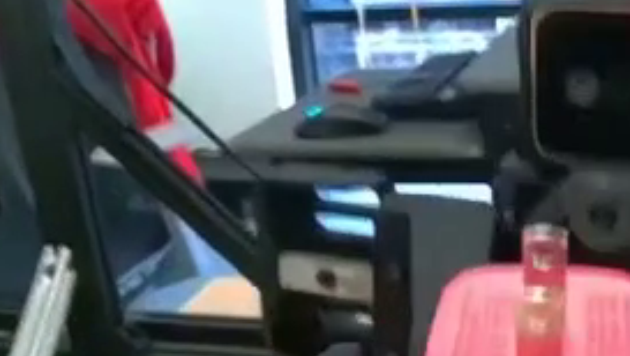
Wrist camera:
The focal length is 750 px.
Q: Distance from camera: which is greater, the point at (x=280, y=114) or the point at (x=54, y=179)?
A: the point at (x=280, y=114)
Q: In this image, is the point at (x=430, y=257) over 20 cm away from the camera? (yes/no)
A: no
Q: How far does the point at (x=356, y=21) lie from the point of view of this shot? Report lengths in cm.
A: approximately 355.5 cm
